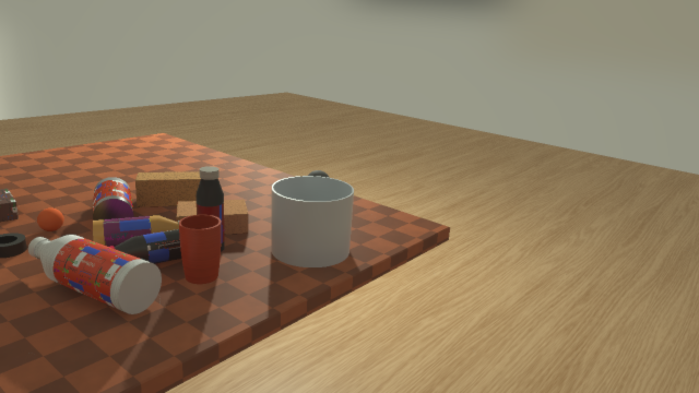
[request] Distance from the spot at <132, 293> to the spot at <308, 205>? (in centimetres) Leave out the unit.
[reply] 27
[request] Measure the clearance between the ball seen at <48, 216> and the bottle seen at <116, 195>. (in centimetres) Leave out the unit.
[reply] 5
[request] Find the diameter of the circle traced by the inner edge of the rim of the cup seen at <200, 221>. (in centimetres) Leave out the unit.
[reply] 5
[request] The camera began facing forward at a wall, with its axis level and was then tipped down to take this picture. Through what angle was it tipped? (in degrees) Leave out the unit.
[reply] 19
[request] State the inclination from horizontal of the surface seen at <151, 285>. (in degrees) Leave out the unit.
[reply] 90
